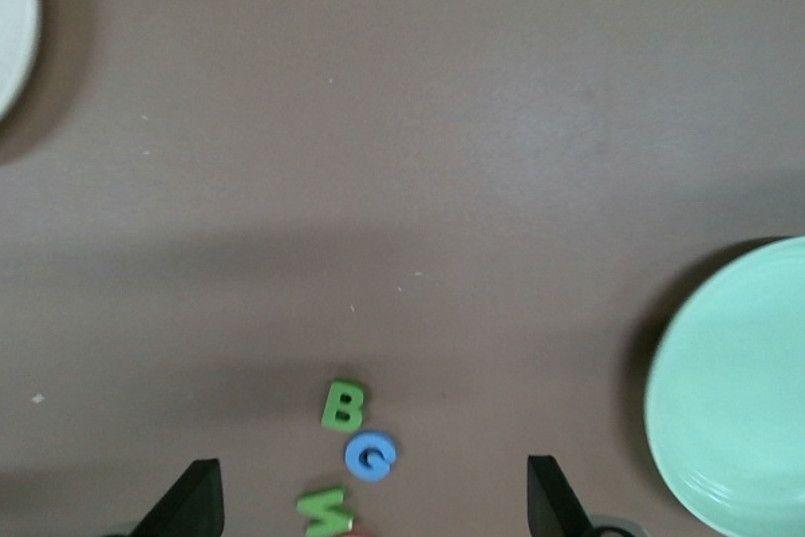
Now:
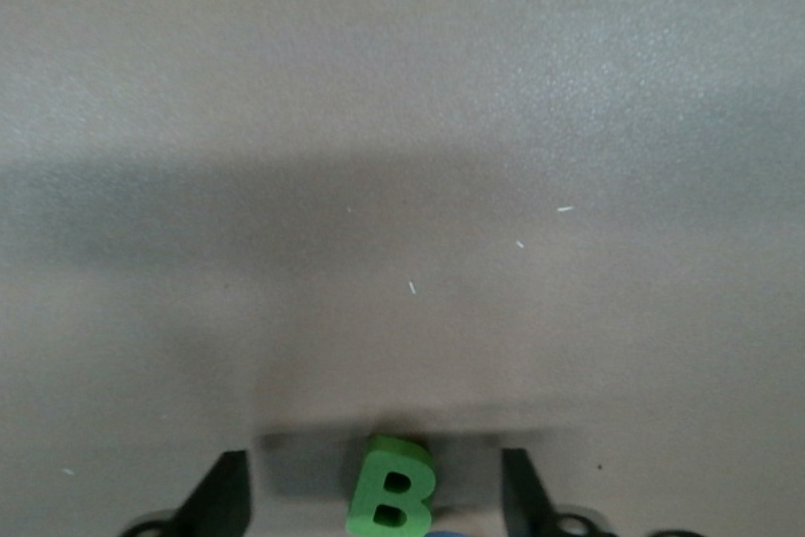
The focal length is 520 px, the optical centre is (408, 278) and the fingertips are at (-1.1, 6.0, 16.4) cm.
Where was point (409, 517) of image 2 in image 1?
[351, 416]
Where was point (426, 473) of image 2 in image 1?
[359, 394]
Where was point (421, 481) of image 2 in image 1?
[357, 398]
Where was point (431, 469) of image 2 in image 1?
[362, 392]
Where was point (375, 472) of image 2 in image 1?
[335, 394]
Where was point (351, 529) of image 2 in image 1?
[324, 424]
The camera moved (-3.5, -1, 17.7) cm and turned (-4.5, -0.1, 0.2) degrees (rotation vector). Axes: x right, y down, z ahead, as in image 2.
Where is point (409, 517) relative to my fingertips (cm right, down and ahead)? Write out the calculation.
Match in image 1: (351, 416)
Lens distortion: small
Without the rotation = (351, 416) rotated by (4.5, 0.1, -0.2) degrees = (353, 373)
Parallax in y = 373 - 517 = -144 px
Pixels from centre = 373 - 278 = 95 px
Depth = (focal length · move down - pixels from centre · move ahead) / parallax = (520 · (-1) - 95 · 17.7) / (-144) = (-520 - 1681.5) / (-144) = -2201.5 / (-144) = 15.3 cm
Right of the camera = (x - centre x) · depth / focal length = (409 - 408) · 15.3 / 520 = 0.0 cm
Down from the camera = (y - centre y) · depth / focal length = (517 - 278) · 15.3 / 520 = 7.0 cm
Offset = (right, down, depth) - fingertips = (0.0, 7.0, 15.3) - (-1.1, 6.0, 16.4) = (1.1, 1.0, -1.1) cm
If I closed now, would that point be between the fingertips? maybe
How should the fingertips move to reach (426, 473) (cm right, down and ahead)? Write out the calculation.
Match in image 1: (359, 394)
Lens distortion: small
Without the rotation = (359, 394) rotated by (4.5, 0.1, -0.2) degrees = (361, 352)
Parallax in y = 352 - 473 = -121 px
Pixels from centre = 352 - 278 = 74 px
Depth = (focal length · move down - pixels from centre · move ahead) / parallax = (520 · (-1) - 74 · 17.7) / (-121) = (-520 - 1309.8) / (-121) = -1829.8 / (-121) = 15.1 cm
Right of the camera = (x - centre x) · depth / focal length = (426 - 408) · 15.1 / 520 = 0.5 cm
Down from the camera = (y - centre y) · depth / focal length = (473 - 278) · 15.1 / 520 = 5.7 cm
Offset = (right, down, depth) - fingertips = (0.5, 5.7, 15.1) - (-1.1, 6.0, 16.4) = (1.6, -0.3, -1.3) cm
If I closed now, would that point be between the fingertips? yes
